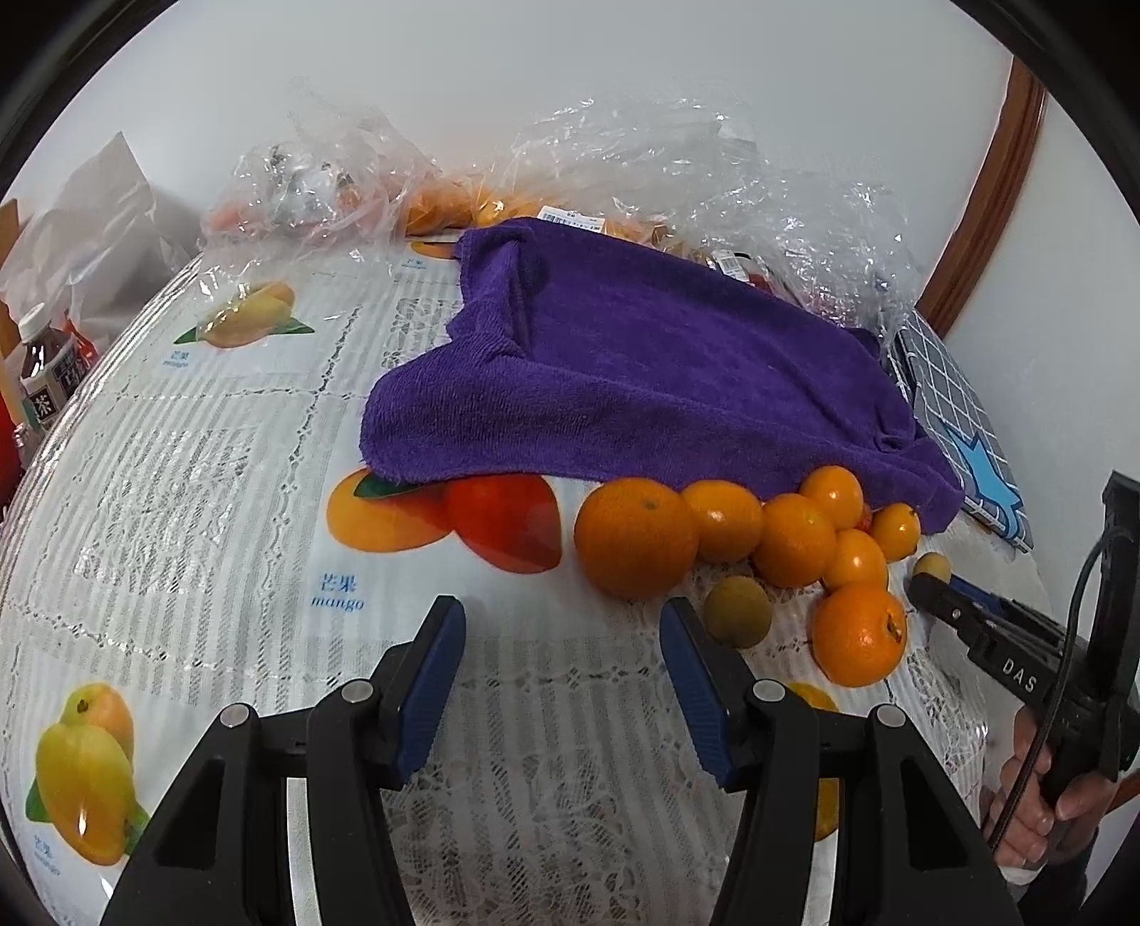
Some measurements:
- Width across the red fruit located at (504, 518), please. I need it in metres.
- Looks like 0.038 m.
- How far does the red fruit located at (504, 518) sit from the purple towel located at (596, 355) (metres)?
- roughly 0.121 m
